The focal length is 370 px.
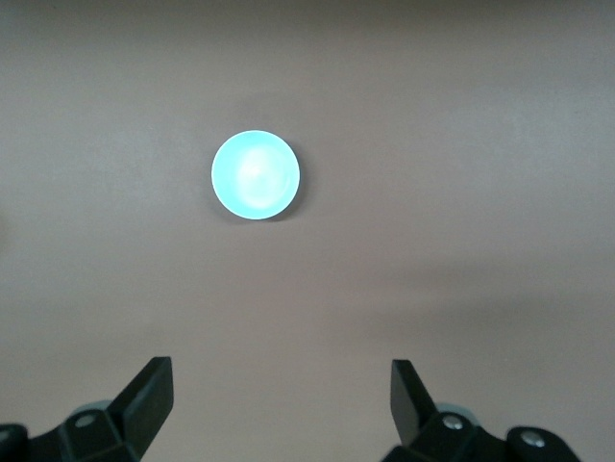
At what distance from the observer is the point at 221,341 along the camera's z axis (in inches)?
22.65

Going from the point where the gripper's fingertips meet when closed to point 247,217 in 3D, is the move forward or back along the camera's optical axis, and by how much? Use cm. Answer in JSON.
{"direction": "forward", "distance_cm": 35.8}

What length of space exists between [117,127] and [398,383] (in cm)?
55.8

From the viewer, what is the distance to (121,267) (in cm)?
56.4

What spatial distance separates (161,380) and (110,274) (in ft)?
1.62

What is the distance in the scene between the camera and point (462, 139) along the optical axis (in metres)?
0.55

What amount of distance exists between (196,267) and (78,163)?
9.18 inches

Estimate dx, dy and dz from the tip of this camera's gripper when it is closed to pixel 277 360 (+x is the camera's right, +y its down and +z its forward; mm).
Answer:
(-40, 139, 414)

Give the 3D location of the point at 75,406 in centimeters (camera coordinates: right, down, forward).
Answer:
(-37.3, 27.7, 58.6)

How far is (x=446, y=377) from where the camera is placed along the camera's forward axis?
1.903ft

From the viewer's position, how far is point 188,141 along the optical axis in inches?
21.52

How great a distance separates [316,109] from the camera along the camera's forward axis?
542mm

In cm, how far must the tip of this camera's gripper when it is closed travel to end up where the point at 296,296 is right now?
40.7

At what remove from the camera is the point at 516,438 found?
0.318ft

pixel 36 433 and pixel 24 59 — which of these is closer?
pixel 24 59

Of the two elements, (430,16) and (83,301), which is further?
(83,301)

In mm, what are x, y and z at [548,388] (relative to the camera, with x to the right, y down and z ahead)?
(376, 246, 581)

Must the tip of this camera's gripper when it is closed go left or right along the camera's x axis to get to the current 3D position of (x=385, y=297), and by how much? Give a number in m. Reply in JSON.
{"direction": "right", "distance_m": 0.127}

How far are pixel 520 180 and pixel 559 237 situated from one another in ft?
0.35

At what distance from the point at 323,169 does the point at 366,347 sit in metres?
0.28

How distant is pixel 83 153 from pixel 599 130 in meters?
0.77

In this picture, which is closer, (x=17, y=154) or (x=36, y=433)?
(x=17, y=154)

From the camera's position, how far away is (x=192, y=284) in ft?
1.86

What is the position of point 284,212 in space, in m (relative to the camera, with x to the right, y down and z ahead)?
(-0.037, -0.030, 0.556)

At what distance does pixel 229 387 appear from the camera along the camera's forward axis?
1.911ft
